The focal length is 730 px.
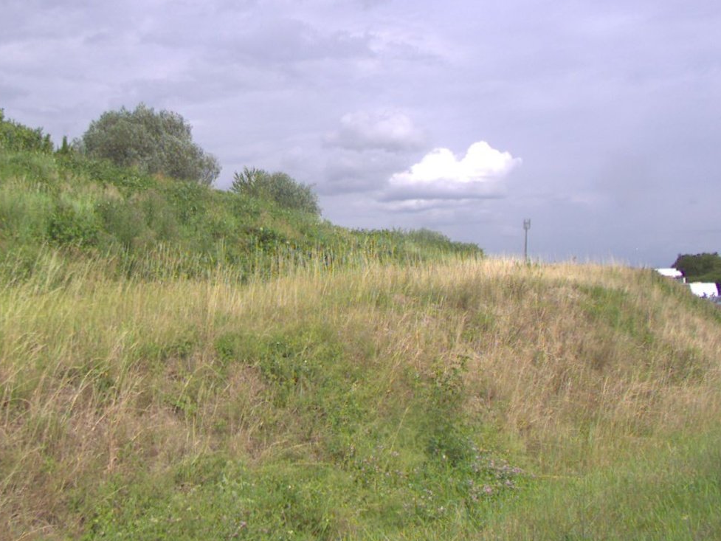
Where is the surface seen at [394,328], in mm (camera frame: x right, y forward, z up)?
(454, 10419, -786)

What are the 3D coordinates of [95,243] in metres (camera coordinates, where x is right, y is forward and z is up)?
(-5.33, 14.21, 0.53)

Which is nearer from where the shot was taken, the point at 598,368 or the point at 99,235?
the point at 598,368

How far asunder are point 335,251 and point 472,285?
6567 mm

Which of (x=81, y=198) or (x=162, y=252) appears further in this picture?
(x=81, y=198)

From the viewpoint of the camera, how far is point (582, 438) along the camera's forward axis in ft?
32.3

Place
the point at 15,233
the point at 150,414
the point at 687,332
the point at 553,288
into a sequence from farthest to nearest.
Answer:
1. the point at 687,332
2. the point at 553,288
3. the point at 15,233
4. the point at 150,414

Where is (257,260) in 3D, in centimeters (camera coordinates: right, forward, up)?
(-257, 1813, 23)

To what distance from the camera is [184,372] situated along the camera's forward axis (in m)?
7.01

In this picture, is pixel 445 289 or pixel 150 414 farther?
pixel 445 289

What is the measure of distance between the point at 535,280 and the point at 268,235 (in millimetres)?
7457

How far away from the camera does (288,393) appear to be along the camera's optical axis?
24.5 ft

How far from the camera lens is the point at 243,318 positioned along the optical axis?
28.6ft

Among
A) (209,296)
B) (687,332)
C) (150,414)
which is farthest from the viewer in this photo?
(687,332)

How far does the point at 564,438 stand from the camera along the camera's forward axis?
31.3 feet

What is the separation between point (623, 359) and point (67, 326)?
10.2m

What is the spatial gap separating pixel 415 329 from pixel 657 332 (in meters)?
8.72

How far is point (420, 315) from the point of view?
38.6 ft

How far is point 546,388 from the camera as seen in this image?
11.3m

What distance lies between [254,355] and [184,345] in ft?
2.67

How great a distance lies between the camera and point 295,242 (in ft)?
65.6

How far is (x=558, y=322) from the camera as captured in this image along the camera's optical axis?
14543 millimetres

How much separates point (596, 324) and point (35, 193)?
505 inches
